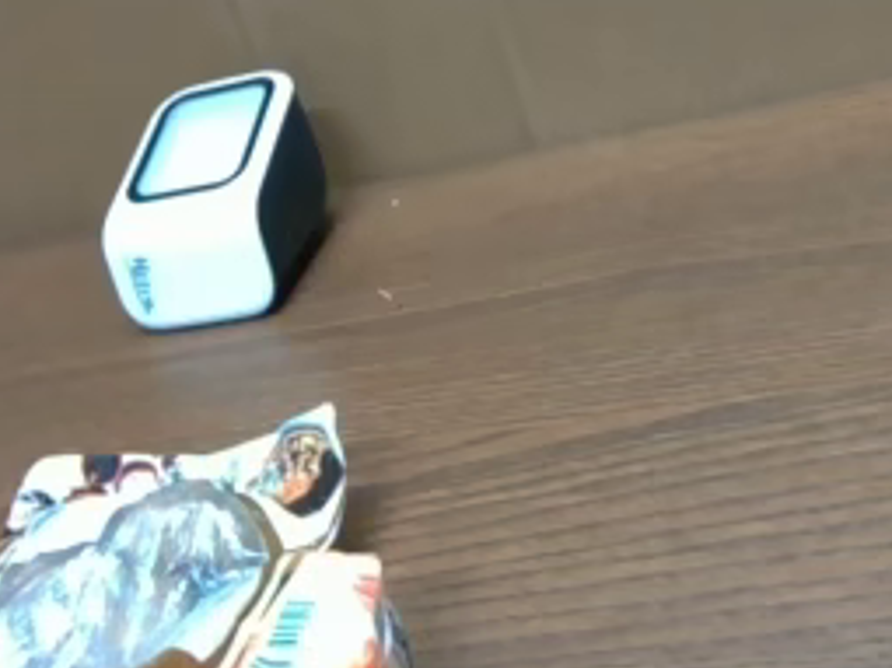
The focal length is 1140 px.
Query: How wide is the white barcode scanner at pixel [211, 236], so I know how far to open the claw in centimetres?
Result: About 11.7cm.
